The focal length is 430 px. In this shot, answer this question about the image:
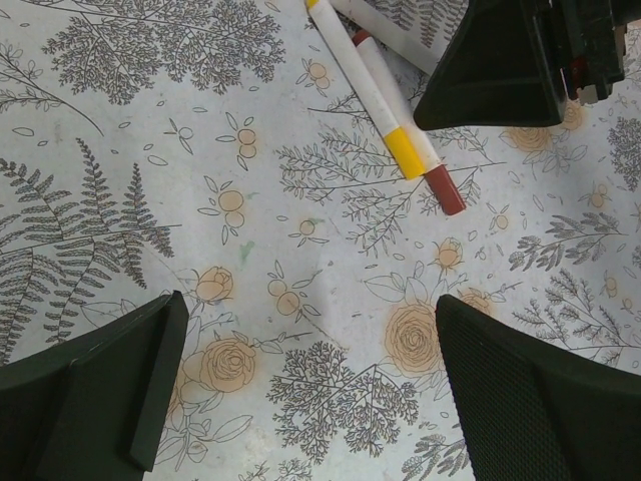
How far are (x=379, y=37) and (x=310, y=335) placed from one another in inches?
7.23

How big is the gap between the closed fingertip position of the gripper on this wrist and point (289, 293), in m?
0.079

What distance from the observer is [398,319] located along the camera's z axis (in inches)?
9.64

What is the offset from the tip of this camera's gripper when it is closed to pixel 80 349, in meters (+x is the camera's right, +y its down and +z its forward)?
(-0.048, 0.003, -0.058)

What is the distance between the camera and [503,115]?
0.718ft

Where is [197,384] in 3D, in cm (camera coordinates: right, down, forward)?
(-5.9, 6.9, 20.5)

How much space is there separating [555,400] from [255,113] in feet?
0.666

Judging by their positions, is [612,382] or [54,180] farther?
[54,180]

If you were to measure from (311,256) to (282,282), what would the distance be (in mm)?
22

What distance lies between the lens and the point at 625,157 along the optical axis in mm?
328

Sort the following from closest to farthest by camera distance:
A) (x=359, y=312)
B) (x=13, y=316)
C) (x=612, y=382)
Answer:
(x=612, y=382), (x=13, y=316), (x=359, y=312)

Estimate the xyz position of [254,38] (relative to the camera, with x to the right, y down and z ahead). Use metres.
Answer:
(-0.037, -0.114, 0.243)

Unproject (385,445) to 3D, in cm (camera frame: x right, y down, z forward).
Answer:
(3.5, 11.1, 23.1)

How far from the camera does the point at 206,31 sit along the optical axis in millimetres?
234

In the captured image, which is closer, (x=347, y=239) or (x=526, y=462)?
(x=526, y=462)

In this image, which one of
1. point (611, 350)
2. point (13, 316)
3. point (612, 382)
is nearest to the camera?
point (612, 382)

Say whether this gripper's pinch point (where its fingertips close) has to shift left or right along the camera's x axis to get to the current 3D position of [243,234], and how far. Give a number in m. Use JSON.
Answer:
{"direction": "left", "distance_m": 0.036}

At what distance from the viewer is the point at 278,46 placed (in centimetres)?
24.7

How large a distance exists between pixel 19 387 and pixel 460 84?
0.220 m

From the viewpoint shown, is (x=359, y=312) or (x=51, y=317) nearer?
(x=51, y=317)

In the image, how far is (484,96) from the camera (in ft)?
0.719

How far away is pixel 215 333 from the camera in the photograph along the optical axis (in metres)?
0.211

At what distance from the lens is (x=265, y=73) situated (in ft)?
0.792

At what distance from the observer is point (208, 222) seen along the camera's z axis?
21.9 cm

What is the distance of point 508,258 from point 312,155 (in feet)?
0.466

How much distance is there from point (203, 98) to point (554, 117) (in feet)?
0.568

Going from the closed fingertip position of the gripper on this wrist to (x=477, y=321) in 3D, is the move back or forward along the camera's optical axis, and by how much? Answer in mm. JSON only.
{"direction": "back", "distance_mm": 36}
